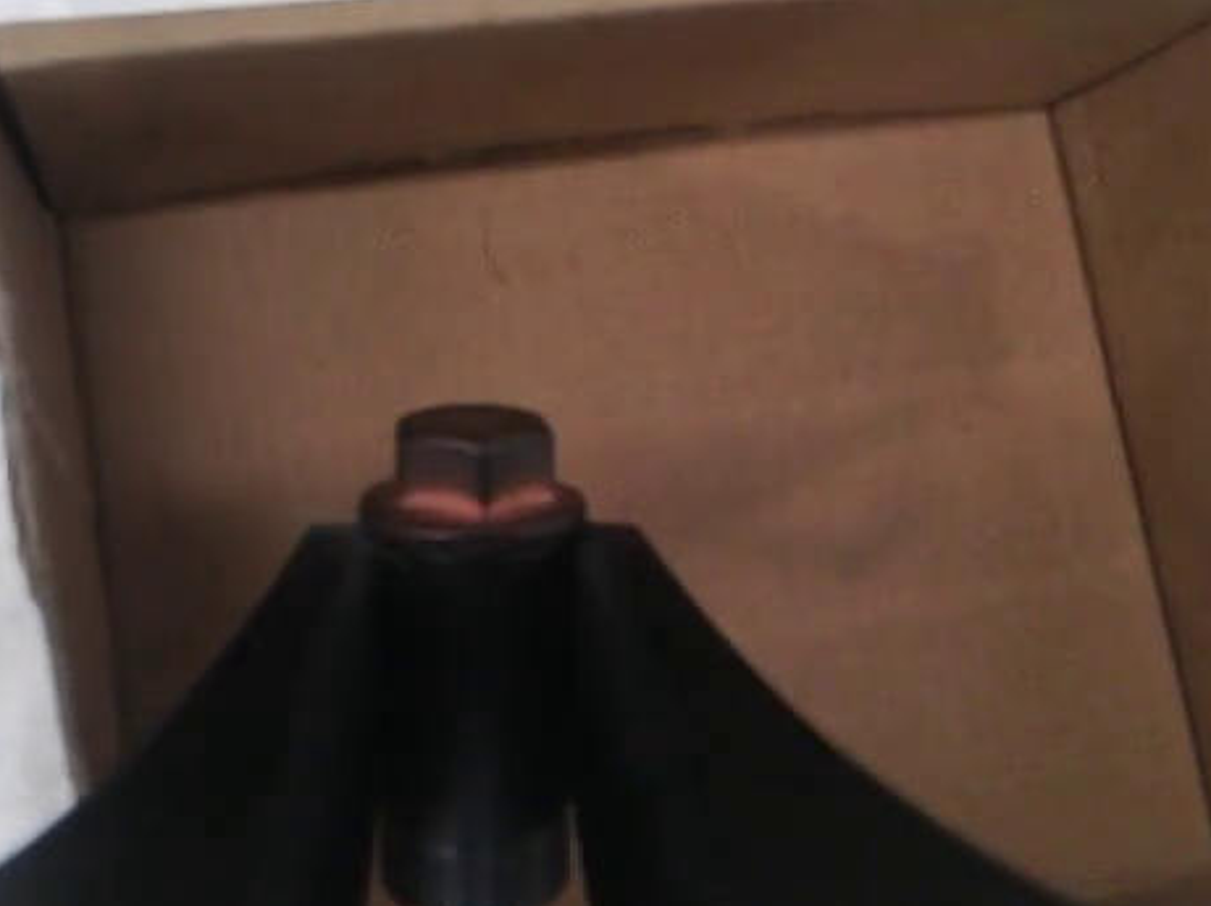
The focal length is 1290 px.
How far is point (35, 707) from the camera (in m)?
0.155
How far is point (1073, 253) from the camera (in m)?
0.191
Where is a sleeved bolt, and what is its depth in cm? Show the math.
Position in the image: (474, 731)
Edge pixels: (387, 684), (571, 684)
Span in the image = 571 − 387 = 184 px
Real span ≈ 1.5 cm
Depth = focal length × real span ÷ span in the image = 1290 × 1.5 ÷ 184 = 10.5 cm
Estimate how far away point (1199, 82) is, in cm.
16.7
